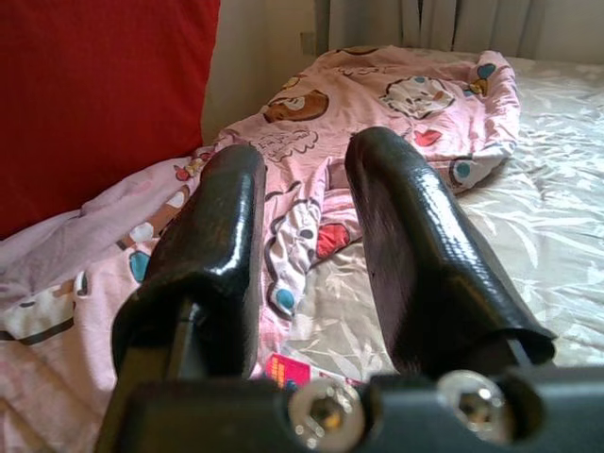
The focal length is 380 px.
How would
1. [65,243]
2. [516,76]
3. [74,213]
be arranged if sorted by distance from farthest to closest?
[516,76], [74,213], [65,243]

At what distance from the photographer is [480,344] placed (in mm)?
73

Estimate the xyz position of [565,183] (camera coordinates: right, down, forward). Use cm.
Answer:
(52.6, -7.7, 73.9)

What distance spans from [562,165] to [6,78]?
0.97 meters

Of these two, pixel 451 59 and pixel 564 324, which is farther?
pixel 451 59

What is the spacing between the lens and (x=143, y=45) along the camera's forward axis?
1.949ft

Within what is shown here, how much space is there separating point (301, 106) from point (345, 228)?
48.0cm

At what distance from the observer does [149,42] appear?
23.59 inches

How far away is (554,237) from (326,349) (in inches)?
17.39

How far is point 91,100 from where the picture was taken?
1.867 feet

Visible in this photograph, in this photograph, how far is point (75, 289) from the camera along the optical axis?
0.46 metres

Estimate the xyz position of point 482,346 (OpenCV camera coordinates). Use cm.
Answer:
(3.6, 2.4, 7.3)

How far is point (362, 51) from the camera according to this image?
47.95 inches

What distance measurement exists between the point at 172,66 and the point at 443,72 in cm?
78.9

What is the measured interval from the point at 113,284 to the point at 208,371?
0.46 meters

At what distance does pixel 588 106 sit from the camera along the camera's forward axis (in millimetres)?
971

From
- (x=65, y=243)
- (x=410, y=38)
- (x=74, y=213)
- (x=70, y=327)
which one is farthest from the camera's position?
(x=410, y=38)

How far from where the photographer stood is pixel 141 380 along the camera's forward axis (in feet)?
0.21

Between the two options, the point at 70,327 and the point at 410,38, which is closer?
the point at 70,327

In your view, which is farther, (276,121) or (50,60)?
(276,121)

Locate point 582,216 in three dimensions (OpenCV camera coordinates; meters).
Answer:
(0.505, -0.011, 0.666)

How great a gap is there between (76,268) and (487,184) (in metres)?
0.74

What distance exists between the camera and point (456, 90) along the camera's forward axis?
102.0 centimetres
